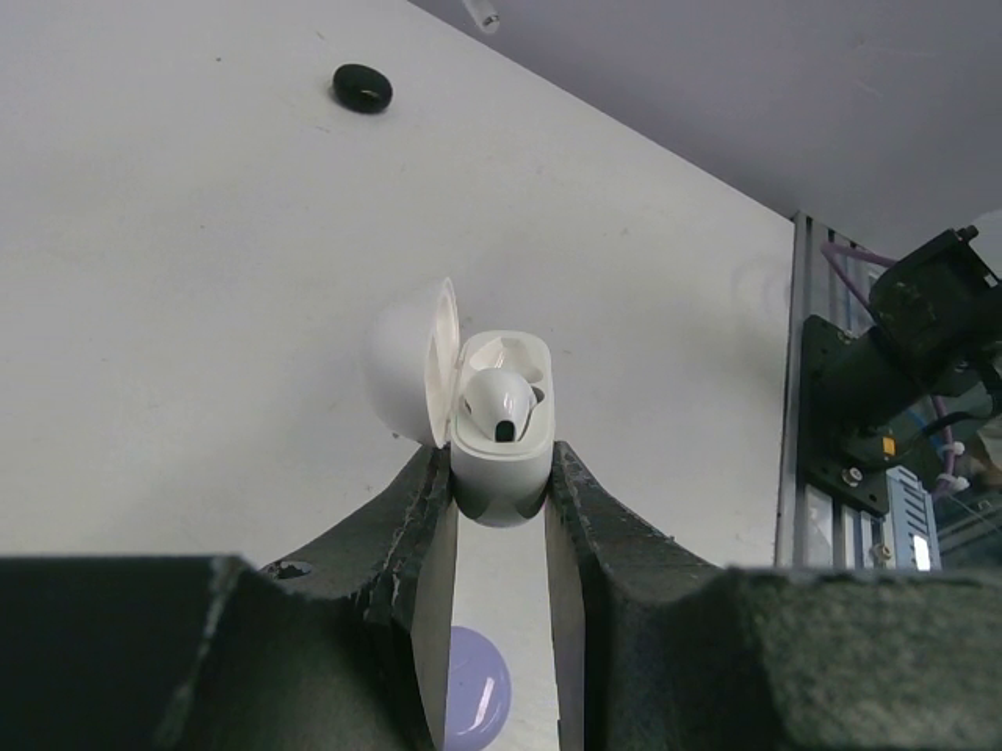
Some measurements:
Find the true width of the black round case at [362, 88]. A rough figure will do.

5 cm

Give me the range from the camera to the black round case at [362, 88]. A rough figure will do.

50 cm

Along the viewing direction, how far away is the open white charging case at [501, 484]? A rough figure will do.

11 cm

